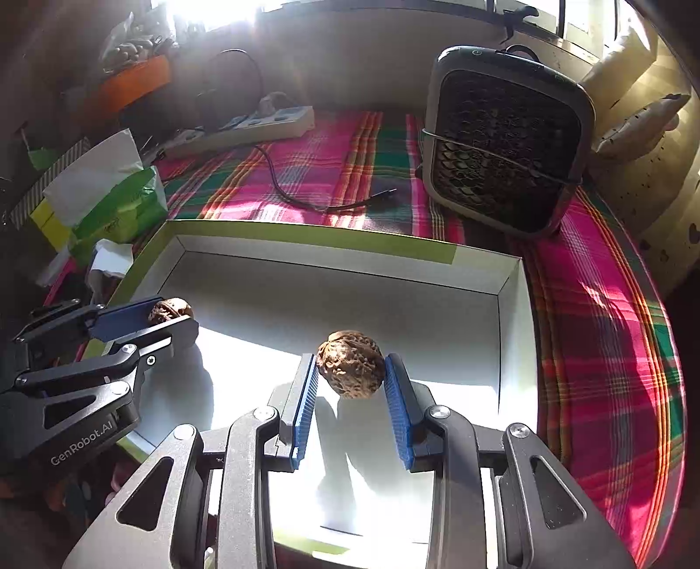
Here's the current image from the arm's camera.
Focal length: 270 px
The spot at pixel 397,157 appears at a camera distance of 26 cm.
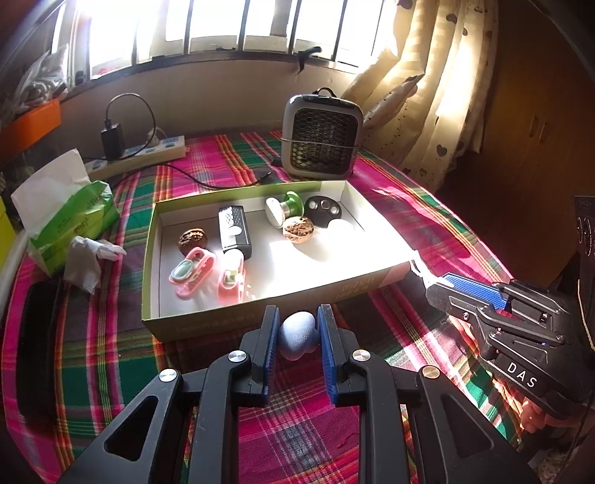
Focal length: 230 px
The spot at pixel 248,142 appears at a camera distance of 45 cm.
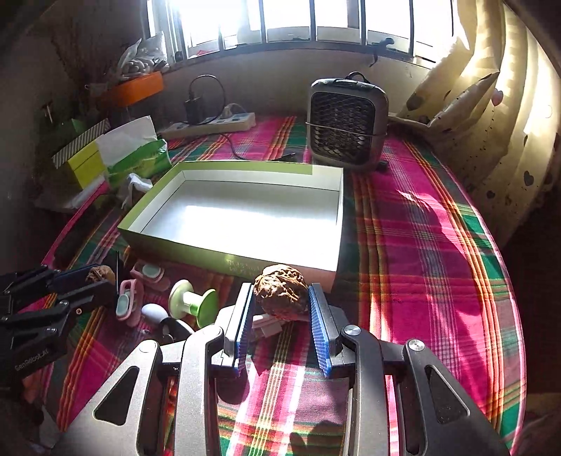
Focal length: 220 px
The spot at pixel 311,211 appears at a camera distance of 24 cm.
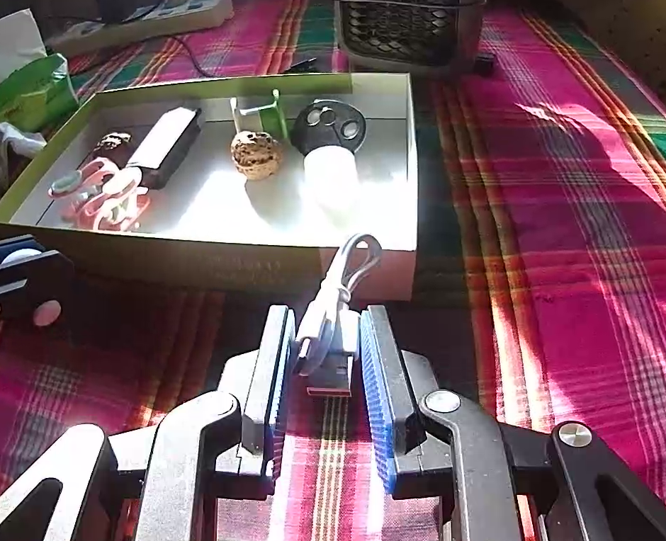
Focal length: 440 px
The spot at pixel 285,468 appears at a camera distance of 15 cm.
